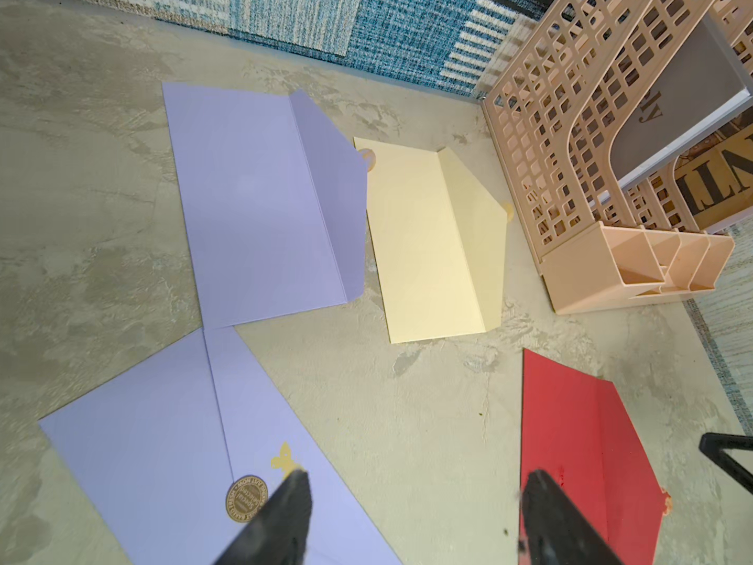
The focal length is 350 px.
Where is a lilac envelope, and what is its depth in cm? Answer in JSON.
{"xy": [272, 180], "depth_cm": 32.1}
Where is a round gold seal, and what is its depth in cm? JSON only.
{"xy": [248, 491], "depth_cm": 22.8}
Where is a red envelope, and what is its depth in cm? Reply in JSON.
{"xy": [580, 437], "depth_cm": 37.1}
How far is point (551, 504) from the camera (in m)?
0.083
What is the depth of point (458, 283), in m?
0.374
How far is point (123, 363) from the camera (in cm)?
22.4
